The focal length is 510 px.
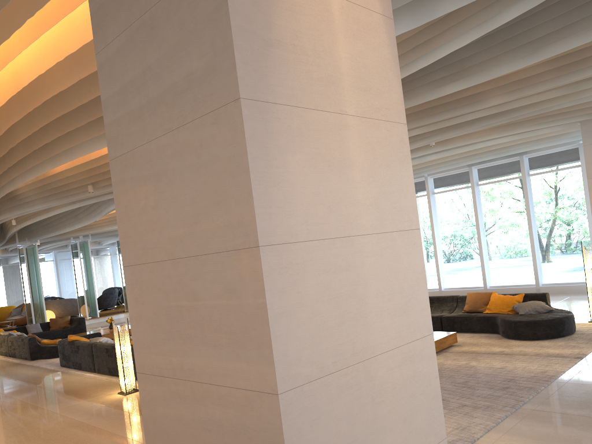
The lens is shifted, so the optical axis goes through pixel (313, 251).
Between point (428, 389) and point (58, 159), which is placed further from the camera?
point (58, 159)

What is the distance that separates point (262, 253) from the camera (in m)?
2.15

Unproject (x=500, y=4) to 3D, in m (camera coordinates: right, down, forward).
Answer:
(1.54, -2.03, 4.21)

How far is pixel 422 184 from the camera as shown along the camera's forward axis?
49.6 ft

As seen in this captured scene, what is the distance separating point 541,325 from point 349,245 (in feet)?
20.7

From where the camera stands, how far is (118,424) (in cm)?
632

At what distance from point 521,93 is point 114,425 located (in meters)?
6.70

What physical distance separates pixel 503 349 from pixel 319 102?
6185 millimetres

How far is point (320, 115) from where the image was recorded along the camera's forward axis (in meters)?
2.49

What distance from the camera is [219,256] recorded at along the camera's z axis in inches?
92.0

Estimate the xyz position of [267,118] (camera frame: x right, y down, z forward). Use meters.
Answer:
(-0.20, -0.58, 2.24)

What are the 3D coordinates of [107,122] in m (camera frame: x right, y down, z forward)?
(-1.20, -0.75, 2.97)

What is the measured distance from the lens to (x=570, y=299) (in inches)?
453

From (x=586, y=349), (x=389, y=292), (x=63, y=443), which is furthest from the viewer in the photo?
(x=586, y=349)

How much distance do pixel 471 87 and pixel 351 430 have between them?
19.2ft

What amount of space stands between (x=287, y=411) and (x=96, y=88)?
4.63 meters

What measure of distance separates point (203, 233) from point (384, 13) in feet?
5.53

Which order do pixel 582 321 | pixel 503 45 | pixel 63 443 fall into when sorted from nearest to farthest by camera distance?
pixel 503 45 < pixel 63 443 < pixel 582 321

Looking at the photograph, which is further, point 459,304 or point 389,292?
point 459,304

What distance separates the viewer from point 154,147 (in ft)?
8.67

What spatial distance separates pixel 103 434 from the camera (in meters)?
6.01

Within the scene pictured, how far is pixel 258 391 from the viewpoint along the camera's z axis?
2.23 meters

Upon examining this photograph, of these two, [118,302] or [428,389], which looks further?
[118,302]
